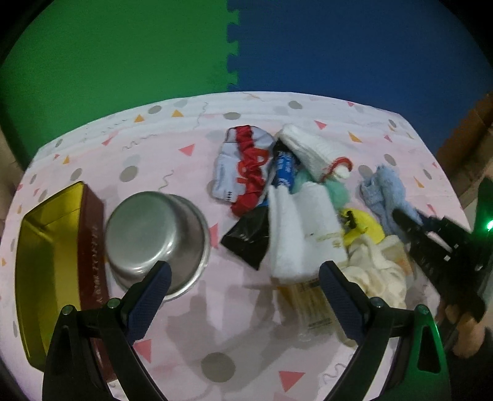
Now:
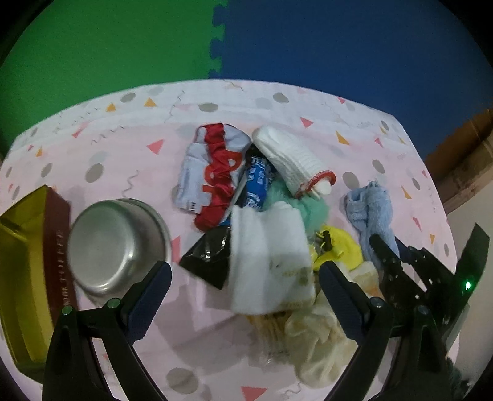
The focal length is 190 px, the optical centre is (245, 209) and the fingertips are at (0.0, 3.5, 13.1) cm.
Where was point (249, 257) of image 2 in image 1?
[286, 226]
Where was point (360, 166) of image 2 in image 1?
[373, 159]
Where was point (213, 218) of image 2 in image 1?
[249, 203]
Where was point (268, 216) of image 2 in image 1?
[299, 194]
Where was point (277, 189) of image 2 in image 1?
[302, 177]
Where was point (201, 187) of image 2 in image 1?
[235, 179]
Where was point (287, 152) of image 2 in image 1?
[309, 143]
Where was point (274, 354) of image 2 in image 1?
[314, 325]
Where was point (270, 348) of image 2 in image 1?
[309, 319]
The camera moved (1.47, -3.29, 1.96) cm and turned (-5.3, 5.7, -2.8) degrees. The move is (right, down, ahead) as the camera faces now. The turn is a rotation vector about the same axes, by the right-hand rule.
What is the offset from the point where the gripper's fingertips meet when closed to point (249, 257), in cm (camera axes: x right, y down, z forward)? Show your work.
In image 1: (286, 226)
Lens distortion: small
Without the rotation = (286, 226) rotated by (5.3, -5.7, 2.8) degrees = (266, 210)
Parallax in y = 210 - 257 = -47 px
Pixels from centre = 210 - 209 = 1 px
Depth = (focal length * move down - pixels from centre * move ahead) / parallax = (190 * (-3.29) - 1 * 1.96) / (-47) = (-625.1 - 1.96) / (-47) = -627.06 / (-47) = 13.3 cm
Right of the camera = (x - centre x) * depth / focal length = (249 - 245) * 13.3 / 190 = 0.3 cm
Down from the camera = (y - centre y) * depth / focal length = (257 - 209) * 13.3 / 190 = 3.4 cm
Offset = (right, down, depth) - fingertips = (0.3, 3.4, 13.3) - (0.0, 3.5, 13.1) = (0.3, -0.1, 0.2) cm
Between the fingers? yes
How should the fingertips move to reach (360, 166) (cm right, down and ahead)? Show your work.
In image 1: (373, 159)
Lens distortion: too large to triangulate
Depth: about 27.4 cm
Right of the camera: about 19.4 cm
Down from the camera: about -7.3 cm
Offset = (right, down, depth) - fingertips = (19.4, -7.3, 27.4) - (0.0, 3.5, 13.1) = (19.4, -10.8, 14.3) cm
Between the fingers? no
